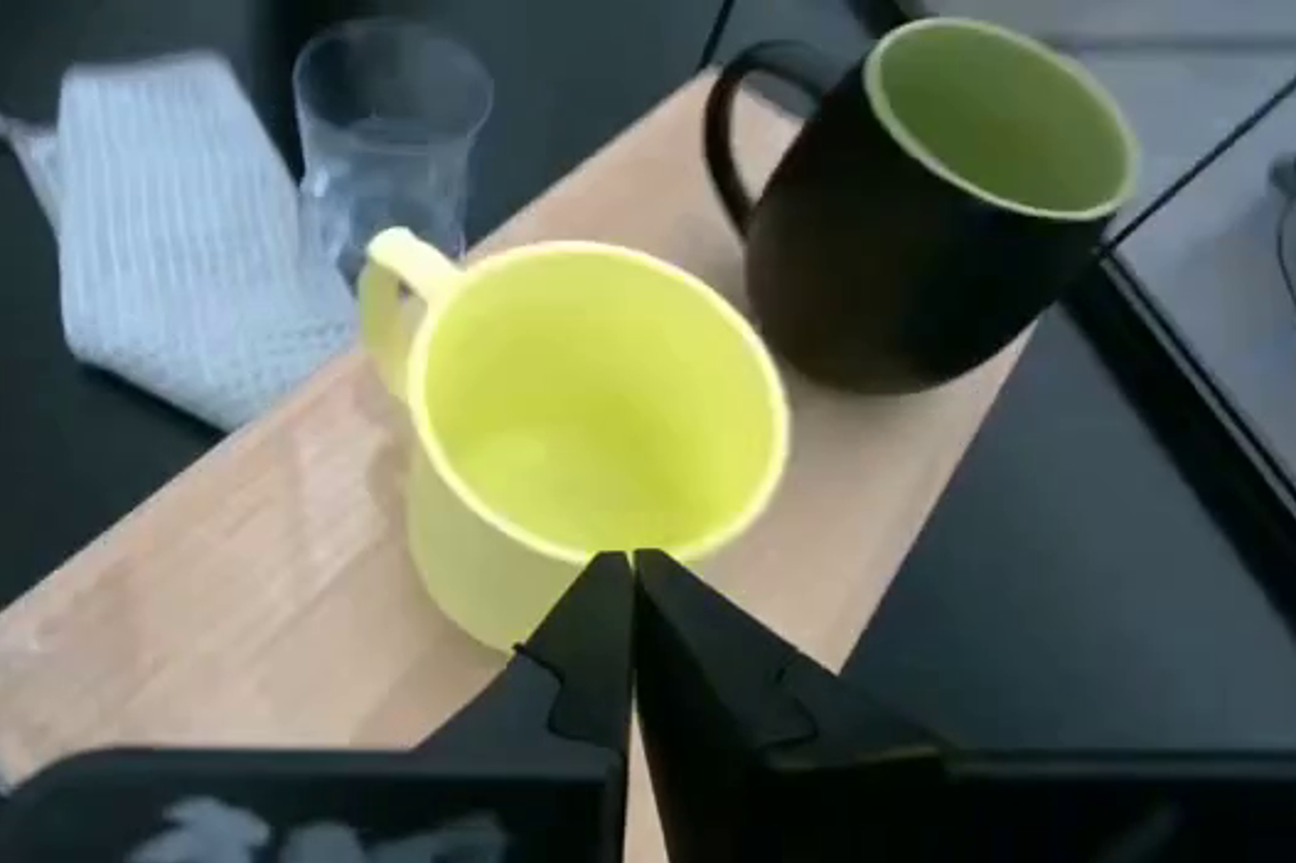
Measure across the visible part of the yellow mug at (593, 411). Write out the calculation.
True span ≈ 9.0 cm
Edge pixels: (408, 450), (779, 372)
Apparent span = sqrt((779 - 408)^2 + (450 - 372)^2) = 379 px
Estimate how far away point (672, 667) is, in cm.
8.0
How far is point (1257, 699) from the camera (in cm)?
32.9
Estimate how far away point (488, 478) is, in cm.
25.0
